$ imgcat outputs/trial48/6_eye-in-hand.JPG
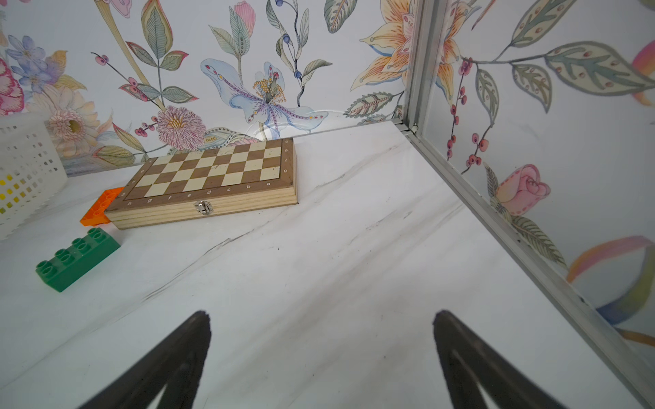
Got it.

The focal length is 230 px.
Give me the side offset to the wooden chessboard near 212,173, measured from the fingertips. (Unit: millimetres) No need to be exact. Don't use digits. left by one hundred forty-seven millimetres
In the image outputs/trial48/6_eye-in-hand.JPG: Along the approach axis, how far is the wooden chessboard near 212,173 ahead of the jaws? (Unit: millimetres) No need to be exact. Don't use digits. two hundred forty-two millimetres
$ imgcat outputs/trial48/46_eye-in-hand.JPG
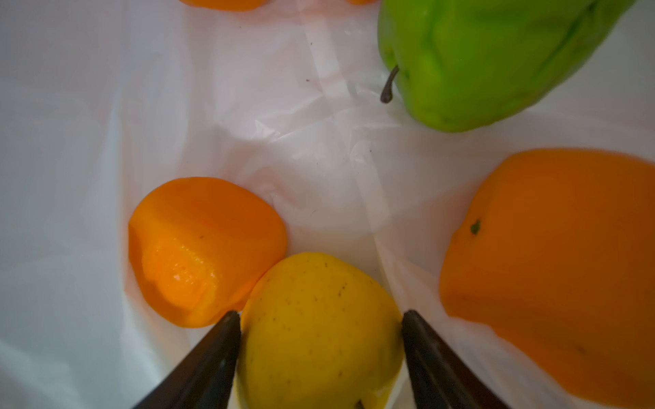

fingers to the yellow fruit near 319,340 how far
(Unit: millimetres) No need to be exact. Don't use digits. twenty-one millimetres
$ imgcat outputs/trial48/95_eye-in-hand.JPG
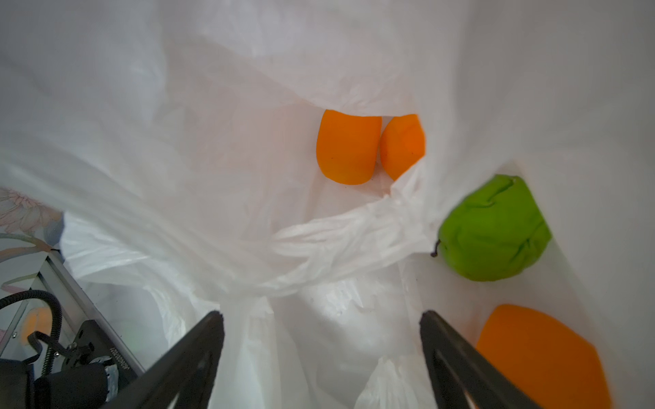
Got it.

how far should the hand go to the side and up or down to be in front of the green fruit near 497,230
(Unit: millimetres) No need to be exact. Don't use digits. right by one hundred seven millimetres, up by eight millimetres
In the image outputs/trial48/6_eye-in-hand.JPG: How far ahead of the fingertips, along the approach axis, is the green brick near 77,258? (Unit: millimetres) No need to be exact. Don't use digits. one hundred thirty-seven millimetres
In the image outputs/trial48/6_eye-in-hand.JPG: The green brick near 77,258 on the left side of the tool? yes
